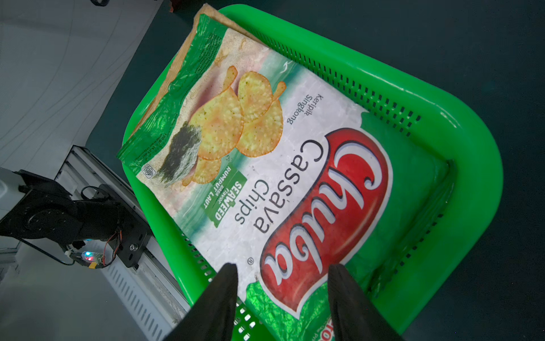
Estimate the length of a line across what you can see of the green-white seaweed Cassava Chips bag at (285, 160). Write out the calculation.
Physical span ≈ 18.5 cm
Edges: (214, 268), (334, 88)
Span in the image = sqrt((334 - 214)^2 + (268 - 88)^2) = 216 px
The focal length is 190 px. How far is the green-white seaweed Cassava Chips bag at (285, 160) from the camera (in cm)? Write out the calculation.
Distance from the camera = focal length * physical span / span in the image = 190 * 18.5 / 216 = 16.3 cm
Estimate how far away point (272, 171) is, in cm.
17.0
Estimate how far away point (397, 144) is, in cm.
15.1
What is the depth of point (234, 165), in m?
0.18
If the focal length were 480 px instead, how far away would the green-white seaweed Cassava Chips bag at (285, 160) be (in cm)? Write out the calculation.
Distance from the camera = focal length * physical span / span in the image = 480 * 18.5 / 216 = 41.1 cm
